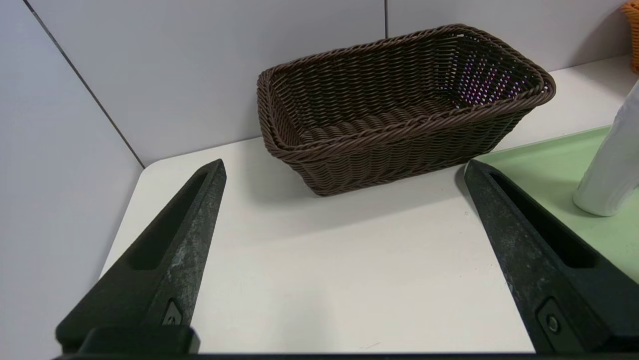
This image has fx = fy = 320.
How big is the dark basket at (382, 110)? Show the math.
True size: about 29.1 cm
Edge pixels: (263, 137), (549, 75)
Size in pixels = sqrt((549 - 263)^2 + (137 - 75)^2) = 293 px
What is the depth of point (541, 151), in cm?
37.3
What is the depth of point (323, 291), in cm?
30.1
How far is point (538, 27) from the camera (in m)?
0.457
